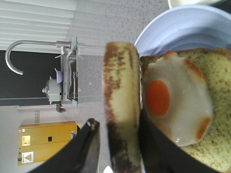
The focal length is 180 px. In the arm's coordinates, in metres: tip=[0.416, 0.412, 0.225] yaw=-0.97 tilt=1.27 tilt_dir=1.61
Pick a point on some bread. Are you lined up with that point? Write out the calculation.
Bread: pixel (121, 105)
Going straight down, the gripper lands at: (201, 127)
Gap right in the picture ≈ 0.017 m (measured in the arm's xy plane; from this camera angle, the point appears left of the landing spot)
Gap up in the picture ≈ 0.015 m
Picture right, in the arm's axes = (cos(yaw), sin(yaw)) = (cos(-0.97), sin(-0.97)) = (0.565, -0.825)
Picture up, in the arm's axes = (-sin(yaw), cos(yaw)) = (0.825, 0.565)
Move = gap right × picture right + gap up × picture up = 0.017 × (0.565, -0.825) + 0.015 × (0.825, 0.565) = (0.022, -0.006) m
New position = tip + move = (0.416, 0.412) + (0.022, -0.006) = (0.438, 0.406) m
Distance to move = √(0.022² + (-0.006)²) = 0.023 m
Lined up (within 0.02 m)? 0.023 ≥ 0.02, so no
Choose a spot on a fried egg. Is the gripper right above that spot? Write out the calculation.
Fried egg: pixel (176, 105)
Going straight down, the gripper lands at: (201, 127)
Gap right in the picture ≈ -0.023 m
Gap up in the picture ≈ 0.018 m
Picture right, in the arm's axes = (cos(yaw), sin(yaw)) = (cos(-0.97), sin(-0.97)) = (0.565, -0.825)
Picture up, in the arm's axes = (-sin(yaw), cos(yaw)) = (0.825, 0.565)
Move = gap right × picture right + gap up × picture up = -0.023 × (0.565, -0.825) + 0.018 × (0.825, 0.565) = (0.002, 0.029) m
New position = tip + move = (0.416, 0.412) + (0.002, 0.029) = (0.418, 0.441) m
Distance to move = √(0.002² + 0.029²) = 0.029 m
Lined up (within 0.02 m)? 0.029 ≥ 0.02, so no
